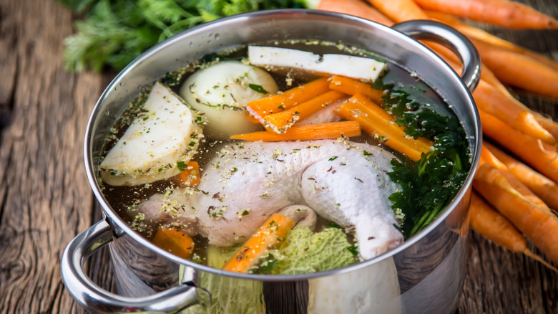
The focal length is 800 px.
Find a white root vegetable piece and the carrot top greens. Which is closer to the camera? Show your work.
White root vegetable piece: pixel (317, 62), depth ≈ 57.0 cm
Carrot top greens: pixel (432, 165), depth ≈ 49.8 cm
Depths: 49.8 < 57.0
Closer: carrot top greens
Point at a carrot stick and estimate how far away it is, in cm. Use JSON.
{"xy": [306, 132], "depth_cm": 52.5}
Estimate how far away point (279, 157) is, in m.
0.511
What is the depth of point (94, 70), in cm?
72.9
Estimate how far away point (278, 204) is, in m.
0.489
